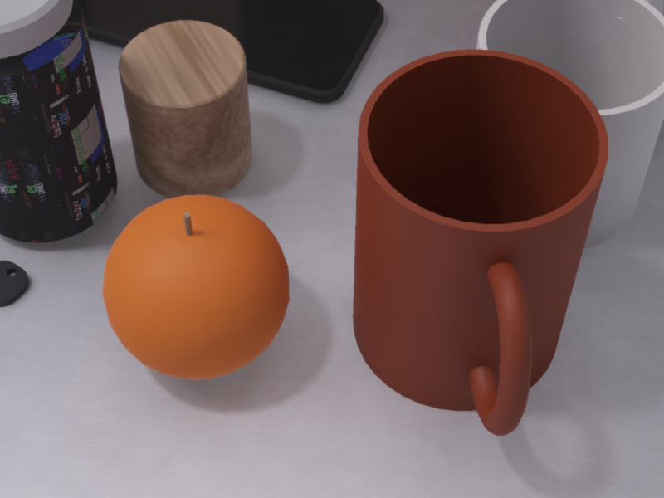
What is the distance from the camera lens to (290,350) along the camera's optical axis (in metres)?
0.48

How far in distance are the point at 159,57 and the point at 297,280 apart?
109 mm

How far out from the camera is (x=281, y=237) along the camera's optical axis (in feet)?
1.69

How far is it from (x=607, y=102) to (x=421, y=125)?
0.12 meters

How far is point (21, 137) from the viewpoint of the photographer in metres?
0.45

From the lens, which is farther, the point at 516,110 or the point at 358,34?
the point at 358,34

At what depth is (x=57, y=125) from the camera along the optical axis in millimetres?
458

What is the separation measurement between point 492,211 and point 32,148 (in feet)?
0.61

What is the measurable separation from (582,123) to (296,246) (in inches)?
5.78

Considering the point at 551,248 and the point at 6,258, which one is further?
the point at 6,258

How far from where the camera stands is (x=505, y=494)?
0.44 m

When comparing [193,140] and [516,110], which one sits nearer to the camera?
[516,110]

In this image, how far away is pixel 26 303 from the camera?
19.38 inches

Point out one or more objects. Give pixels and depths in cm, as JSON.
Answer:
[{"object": "mug", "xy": [450, 270], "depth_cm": 39.3}]

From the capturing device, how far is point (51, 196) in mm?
484

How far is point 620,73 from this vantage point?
514 mm

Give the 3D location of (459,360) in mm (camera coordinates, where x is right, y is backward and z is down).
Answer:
(46, -433, 41)

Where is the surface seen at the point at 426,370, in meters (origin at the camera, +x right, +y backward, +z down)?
(0.035, -0.444, 0.045)
